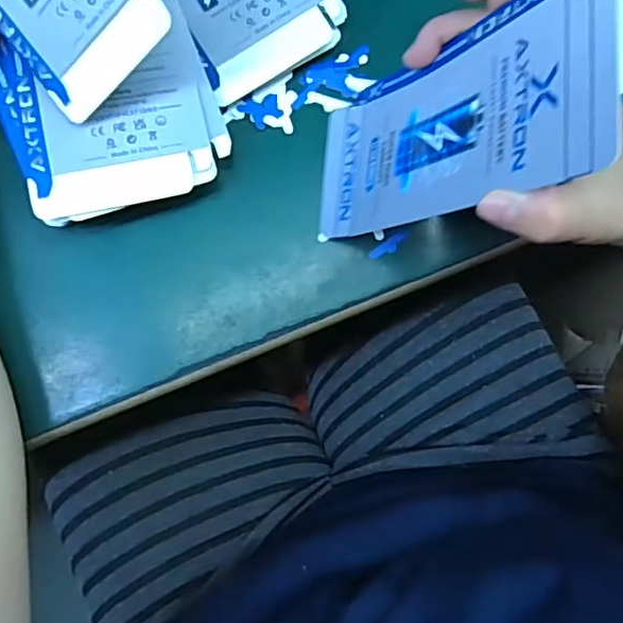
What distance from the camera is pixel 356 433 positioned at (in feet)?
1.59

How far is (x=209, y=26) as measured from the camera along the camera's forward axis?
32.9 cm

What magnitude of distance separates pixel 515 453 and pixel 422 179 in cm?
23.4

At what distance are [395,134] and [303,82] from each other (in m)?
0.07

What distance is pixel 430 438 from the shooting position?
0.45 m

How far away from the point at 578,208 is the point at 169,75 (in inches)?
8.42

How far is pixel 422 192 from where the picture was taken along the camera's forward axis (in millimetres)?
281

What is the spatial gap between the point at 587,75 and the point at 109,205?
0.736 feet

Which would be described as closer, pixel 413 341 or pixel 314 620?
pixel 314 620

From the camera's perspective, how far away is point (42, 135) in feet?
1.00

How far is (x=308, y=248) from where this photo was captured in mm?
342

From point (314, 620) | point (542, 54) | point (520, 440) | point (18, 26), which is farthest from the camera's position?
point (520, 440)

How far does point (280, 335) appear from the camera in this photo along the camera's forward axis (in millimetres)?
334

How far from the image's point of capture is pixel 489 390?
17.41 inches

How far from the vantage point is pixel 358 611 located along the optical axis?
259 millimetres

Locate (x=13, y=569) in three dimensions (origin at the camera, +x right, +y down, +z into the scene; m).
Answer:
(-0.130, 0.112, 0.288)

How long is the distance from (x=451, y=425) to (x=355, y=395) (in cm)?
8.0

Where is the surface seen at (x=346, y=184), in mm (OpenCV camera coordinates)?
(20, -71, 333)

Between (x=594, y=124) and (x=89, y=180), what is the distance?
9.08 inches

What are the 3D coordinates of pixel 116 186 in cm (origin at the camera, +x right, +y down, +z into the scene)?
(-9.7, -6.3, 30.6)

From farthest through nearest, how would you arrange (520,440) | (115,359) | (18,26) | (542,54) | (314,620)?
1. (520,440)
2. (115,359)
3. (18,26)
4. (314,620)
5. (542,54)

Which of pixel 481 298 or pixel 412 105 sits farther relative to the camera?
pixel 481 298
